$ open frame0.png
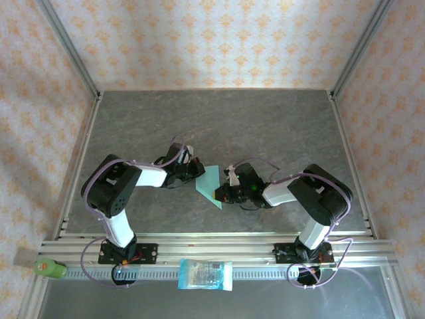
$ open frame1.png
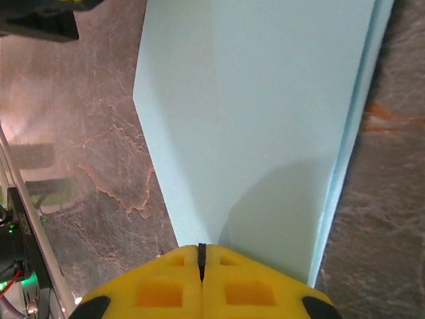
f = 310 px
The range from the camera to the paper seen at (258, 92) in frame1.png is 8 centimeters.
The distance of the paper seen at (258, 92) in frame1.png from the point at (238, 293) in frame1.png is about 5 centimeters.
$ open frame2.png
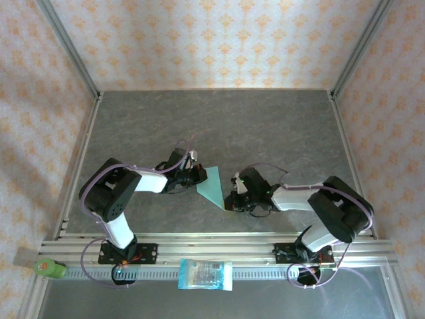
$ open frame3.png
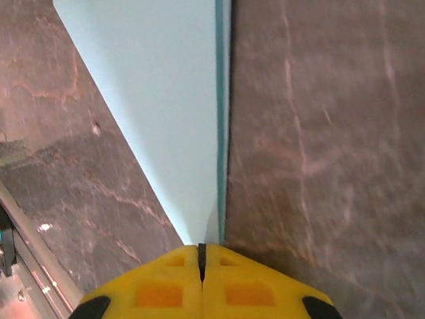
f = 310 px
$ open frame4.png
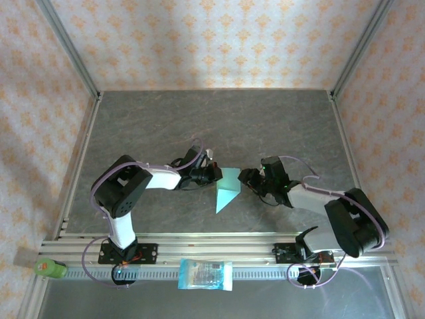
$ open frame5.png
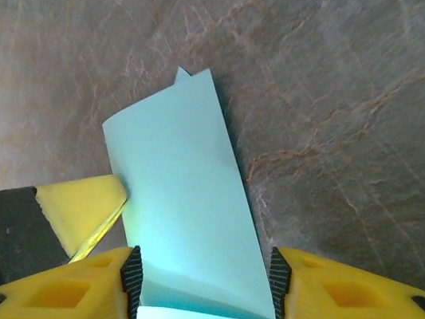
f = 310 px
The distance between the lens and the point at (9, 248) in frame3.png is 30 centimeters.
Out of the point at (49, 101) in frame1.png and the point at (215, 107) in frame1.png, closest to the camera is the point at (215, 107) in frame1.png.
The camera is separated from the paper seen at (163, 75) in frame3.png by 9 centimeters.
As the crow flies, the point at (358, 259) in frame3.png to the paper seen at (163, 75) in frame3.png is 7 centimeters.
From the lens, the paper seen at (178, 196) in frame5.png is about 14 centimeters away.
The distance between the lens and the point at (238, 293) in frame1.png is 7 centimeters.
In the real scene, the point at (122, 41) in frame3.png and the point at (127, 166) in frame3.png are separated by 5 centimeters, point to point.
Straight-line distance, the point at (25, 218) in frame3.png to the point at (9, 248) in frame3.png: 8 centimeters.
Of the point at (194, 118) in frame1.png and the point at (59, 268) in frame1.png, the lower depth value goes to the point at (194, 118) in frame1.png.
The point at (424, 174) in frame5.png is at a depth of 8 centimeters.
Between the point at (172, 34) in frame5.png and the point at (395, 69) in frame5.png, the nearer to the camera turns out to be the point at (395, 69) in frame5.png.
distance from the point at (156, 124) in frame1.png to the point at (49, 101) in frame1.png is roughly 17 centimeters
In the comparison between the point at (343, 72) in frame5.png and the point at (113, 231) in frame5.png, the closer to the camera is the point at (343, 72) in frame5.png.
